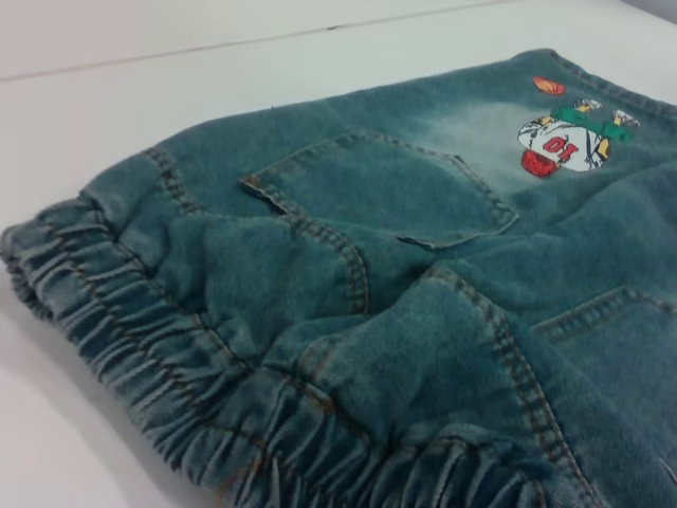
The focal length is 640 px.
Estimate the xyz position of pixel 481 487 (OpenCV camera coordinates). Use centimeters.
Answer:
(5.1, 7.8, 22.1)

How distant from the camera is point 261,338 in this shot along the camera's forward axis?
265 mm

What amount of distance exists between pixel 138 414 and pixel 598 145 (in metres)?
0.37

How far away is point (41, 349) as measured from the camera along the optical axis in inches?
10.25

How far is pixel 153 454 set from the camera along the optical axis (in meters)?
0.24

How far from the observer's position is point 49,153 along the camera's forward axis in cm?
33.3

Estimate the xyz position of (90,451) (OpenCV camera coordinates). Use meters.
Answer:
(-0.086, 0.070, 0.233)

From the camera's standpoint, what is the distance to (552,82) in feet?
1.78

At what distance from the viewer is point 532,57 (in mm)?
568

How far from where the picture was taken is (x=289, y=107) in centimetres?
40.6

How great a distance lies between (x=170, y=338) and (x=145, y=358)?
0.01 meters

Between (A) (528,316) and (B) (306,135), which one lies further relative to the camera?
(B) (306,135)

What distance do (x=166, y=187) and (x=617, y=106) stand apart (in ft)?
1.28

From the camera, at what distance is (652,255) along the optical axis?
354 mm

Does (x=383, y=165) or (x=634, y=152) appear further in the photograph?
(x=634, y=152)

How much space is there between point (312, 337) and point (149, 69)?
0.828 ft

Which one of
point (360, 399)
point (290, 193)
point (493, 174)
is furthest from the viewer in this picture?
point (493, 174)
